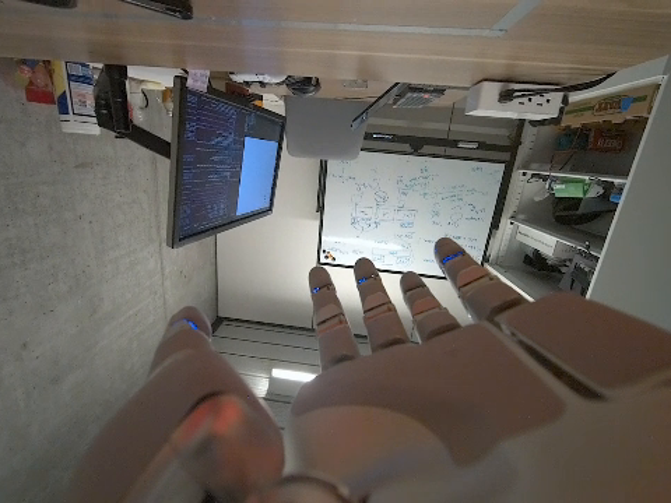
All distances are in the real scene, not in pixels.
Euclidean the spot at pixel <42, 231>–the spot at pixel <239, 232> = 5.0 feet
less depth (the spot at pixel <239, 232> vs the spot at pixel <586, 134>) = the spot at pixel <586, 134>
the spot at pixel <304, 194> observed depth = 7.8 feet
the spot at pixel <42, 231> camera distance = 3.6 feet
